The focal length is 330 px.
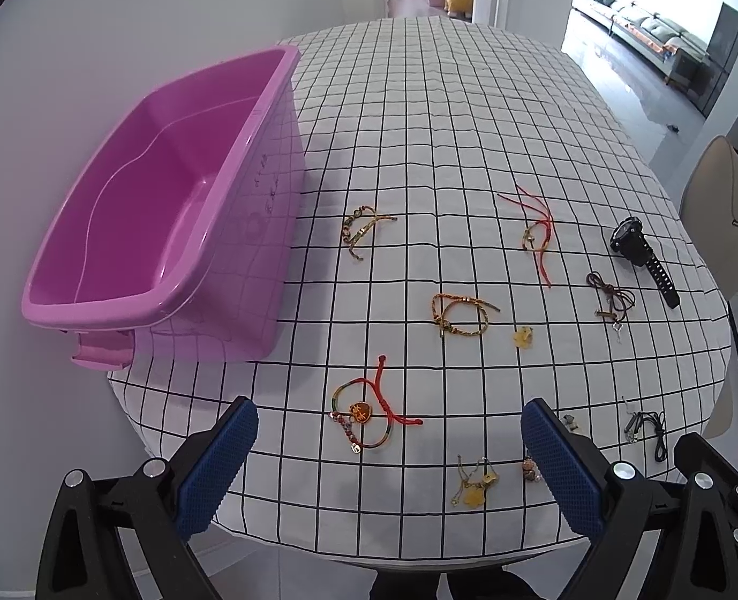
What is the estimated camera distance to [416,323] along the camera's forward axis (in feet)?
1.070

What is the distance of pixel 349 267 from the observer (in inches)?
14.36

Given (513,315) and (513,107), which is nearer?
(513,315)

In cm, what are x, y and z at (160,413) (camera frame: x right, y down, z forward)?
(-24.3, 12.8, 30.9)

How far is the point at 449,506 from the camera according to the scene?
0.246 meters

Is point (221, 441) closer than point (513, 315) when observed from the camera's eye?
Yes

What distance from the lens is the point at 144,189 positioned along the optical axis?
0.347 m

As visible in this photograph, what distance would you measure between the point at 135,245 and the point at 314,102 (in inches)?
16.19

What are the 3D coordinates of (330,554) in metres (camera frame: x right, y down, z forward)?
(-0.040, 0.233, 0.234)

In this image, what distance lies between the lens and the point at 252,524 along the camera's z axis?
0.825 ft

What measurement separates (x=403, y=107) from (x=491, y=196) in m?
0.251

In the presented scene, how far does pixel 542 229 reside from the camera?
1.193 feet

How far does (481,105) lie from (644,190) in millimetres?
329

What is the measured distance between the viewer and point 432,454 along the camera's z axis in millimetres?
269

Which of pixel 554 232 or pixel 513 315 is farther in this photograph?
pixel 554 232

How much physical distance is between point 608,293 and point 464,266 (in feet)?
0.605

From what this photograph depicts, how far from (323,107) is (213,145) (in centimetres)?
22.2

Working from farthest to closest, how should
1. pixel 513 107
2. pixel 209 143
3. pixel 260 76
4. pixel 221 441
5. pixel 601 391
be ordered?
1. pixel 513 107
2. pixel 209 143
3. pixel 260 76
4. pixel 601 391
5. pixel 221 441

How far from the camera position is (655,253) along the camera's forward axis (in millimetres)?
333

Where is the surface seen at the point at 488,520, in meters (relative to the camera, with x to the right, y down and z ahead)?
(0.105, 0.201, 0.234)

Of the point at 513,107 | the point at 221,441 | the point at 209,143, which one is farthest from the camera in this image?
the point at 513,107

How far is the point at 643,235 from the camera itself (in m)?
0.345

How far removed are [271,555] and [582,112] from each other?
4.899 ft
